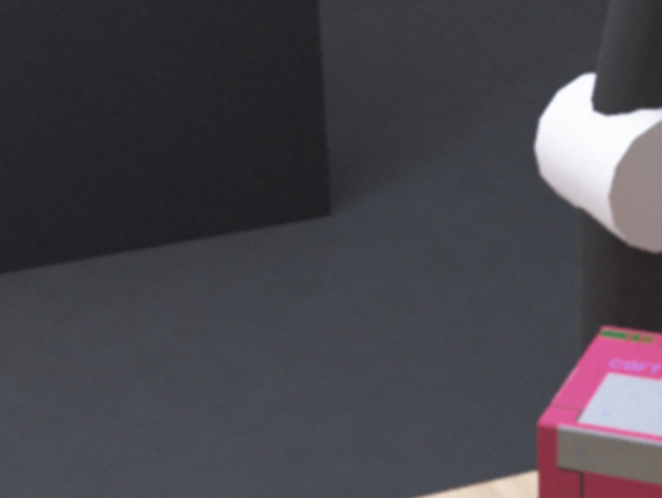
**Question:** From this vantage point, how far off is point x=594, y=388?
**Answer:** That's 53 cm.

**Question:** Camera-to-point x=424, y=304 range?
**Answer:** Around 244 cm.

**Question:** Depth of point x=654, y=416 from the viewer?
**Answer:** Its depth is about 51 cm.

